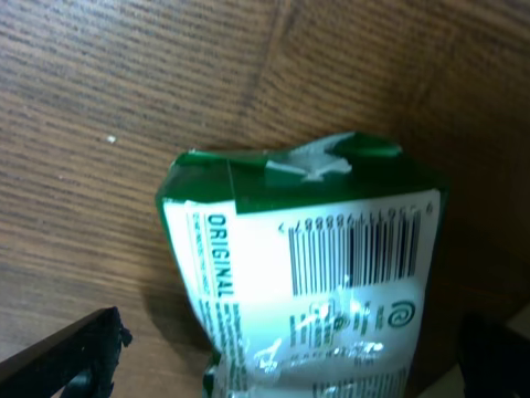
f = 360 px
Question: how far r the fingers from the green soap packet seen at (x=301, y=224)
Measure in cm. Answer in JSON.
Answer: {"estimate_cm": 4.3}

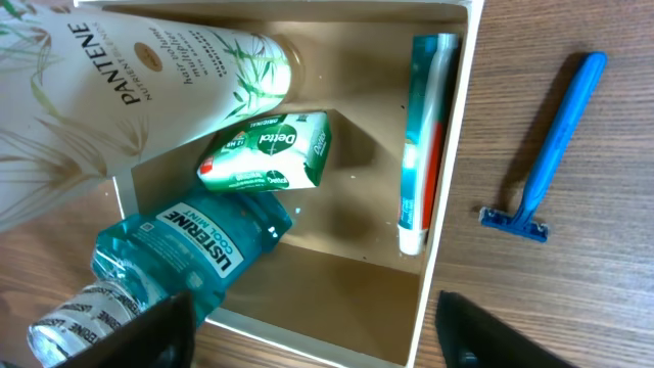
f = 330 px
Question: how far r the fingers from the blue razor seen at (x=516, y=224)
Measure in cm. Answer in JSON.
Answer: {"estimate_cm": 17.1}

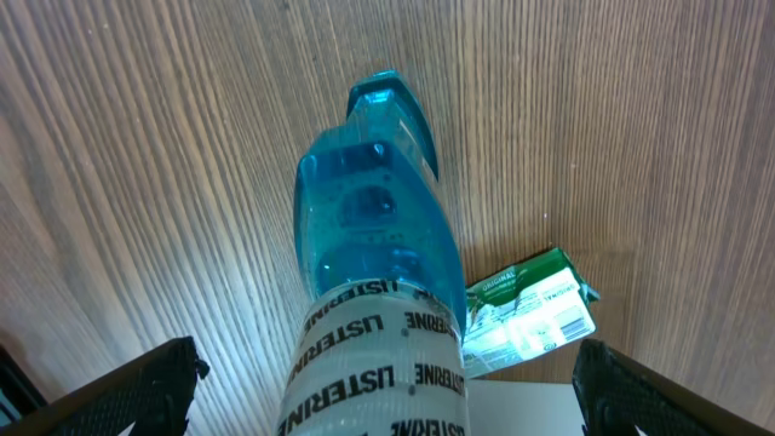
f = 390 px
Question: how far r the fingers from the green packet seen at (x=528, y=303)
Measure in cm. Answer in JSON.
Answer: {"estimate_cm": 14.3}

